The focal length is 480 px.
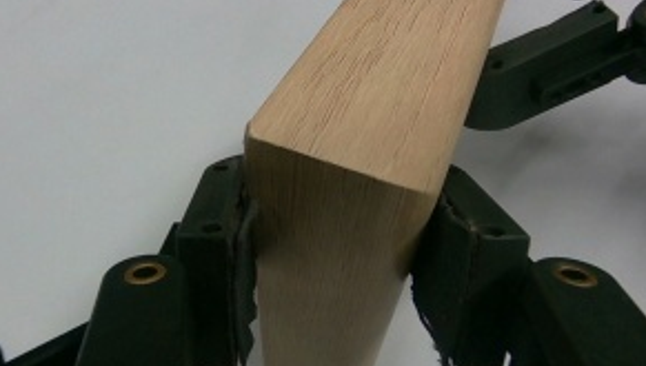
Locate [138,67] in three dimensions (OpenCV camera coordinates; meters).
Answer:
(-0.101, -0.063, 0.255)

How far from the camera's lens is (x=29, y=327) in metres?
0.164

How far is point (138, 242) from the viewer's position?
19.0 cm

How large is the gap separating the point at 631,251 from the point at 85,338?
23.7cm

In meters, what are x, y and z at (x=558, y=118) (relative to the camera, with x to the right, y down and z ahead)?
(0.130, -0.036, 0.277)

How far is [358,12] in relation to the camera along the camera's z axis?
0.100 metres

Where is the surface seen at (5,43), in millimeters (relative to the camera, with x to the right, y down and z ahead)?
(-177, -78, 253)

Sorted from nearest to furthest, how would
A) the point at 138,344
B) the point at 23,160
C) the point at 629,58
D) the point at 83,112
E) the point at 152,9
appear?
the point at 138,344 → the point at 629,58 → the point at 23,160 → the point at 83,112 → the point at 152,9

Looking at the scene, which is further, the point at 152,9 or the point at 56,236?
the point at 152,9

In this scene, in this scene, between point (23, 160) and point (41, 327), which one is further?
point (23, 160)

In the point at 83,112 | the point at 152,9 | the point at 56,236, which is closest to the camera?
the point at 56,236

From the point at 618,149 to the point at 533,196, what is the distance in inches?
2.70

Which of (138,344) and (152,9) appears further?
(152,9)

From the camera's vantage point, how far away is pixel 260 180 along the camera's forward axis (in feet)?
0.270

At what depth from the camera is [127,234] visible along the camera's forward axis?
0.632 feet

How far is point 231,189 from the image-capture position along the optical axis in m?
0.090

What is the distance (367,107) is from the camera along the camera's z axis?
0.269 ft

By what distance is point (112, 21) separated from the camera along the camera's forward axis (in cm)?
27.8

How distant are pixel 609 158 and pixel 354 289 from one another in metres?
0.226

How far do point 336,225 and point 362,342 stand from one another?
35 mm

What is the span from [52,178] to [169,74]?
0.085 metres

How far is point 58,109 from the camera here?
0.749ft

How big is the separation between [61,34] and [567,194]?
0.284 m
